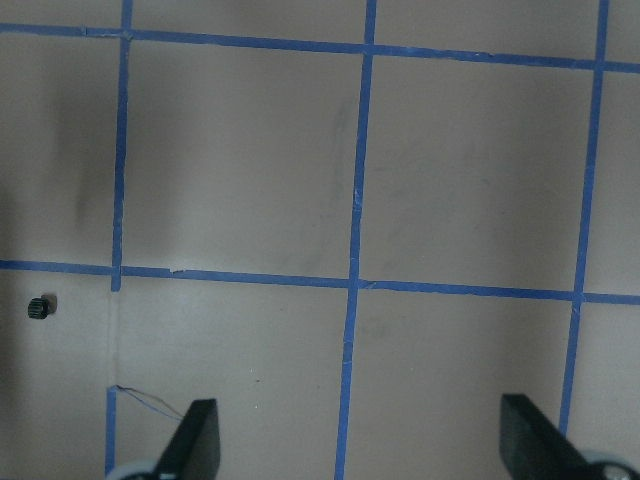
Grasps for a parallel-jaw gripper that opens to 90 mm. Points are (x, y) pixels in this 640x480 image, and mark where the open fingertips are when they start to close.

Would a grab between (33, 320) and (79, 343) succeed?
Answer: No

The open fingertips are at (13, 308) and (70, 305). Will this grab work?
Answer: Yes

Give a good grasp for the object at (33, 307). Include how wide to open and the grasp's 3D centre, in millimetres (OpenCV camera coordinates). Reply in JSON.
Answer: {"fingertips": [[25, 306], [58, 306]], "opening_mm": 35, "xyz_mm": [-289, 69, 479]}

